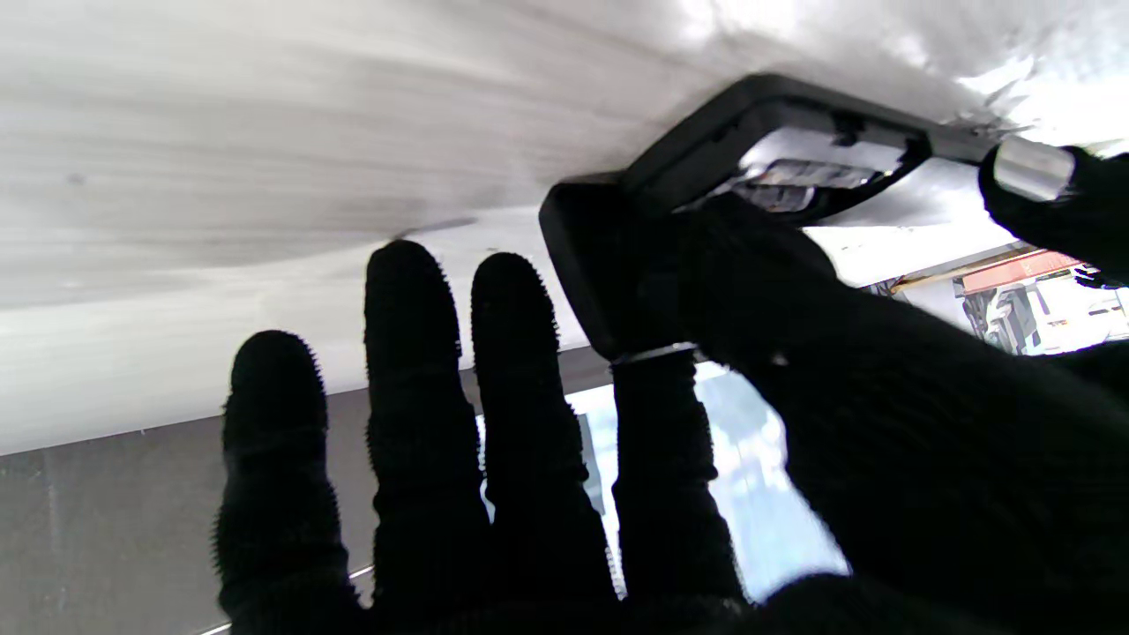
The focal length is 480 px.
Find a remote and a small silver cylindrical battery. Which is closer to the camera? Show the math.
Remote: pixel (750, 142), depth ~ 7.5 cm
Small silver cylindrical battery: pixel (1028, 167), depth ~ 10.1 cm
Comparison: 7.5 < 10.1
Closer to the camera: remote
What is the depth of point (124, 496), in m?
0.32
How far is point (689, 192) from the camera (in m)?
0.09
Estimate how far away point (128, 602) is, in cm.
30.8
